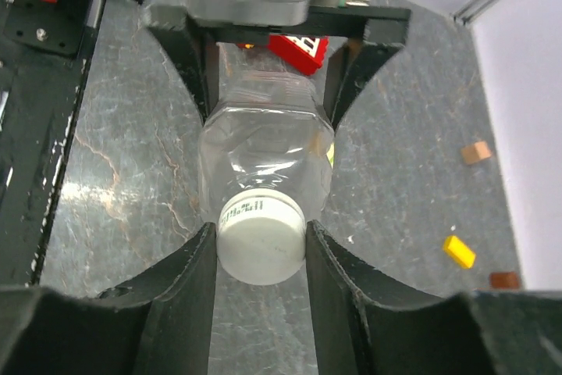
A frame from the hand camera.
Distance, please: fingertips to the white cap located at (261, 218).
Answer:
Approximately 17 millimetres
